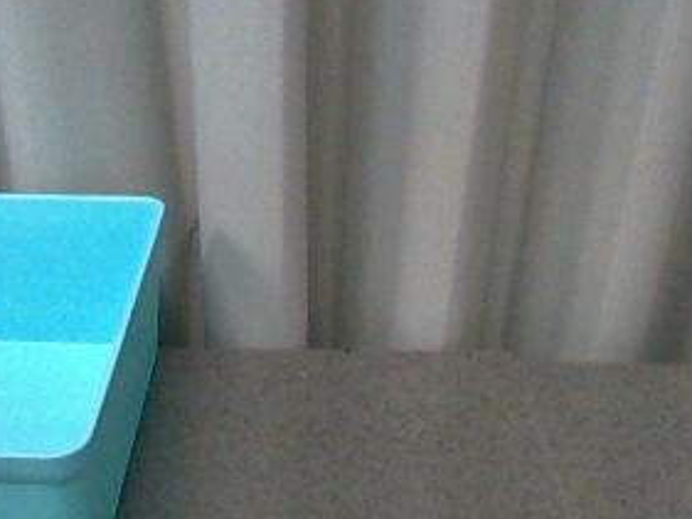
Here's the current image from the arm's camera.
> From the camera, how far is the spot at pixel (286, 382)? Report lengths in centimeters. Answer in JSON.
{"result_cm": 58.6}
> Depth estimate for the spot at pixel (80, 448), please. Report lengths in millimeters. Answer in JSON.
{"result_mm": 363}
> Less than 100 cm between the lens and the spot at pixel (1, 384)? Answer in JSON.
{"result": true}
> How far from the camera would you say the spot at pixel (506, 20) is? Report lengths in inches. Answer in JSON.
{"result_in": 21.8}
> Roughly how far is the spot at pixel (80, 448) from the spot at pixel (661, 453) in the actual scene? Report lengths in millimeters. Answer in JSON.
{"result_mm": 329}
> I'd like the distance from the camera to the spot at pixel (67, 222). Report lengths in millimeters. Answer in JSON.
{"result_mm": 571}
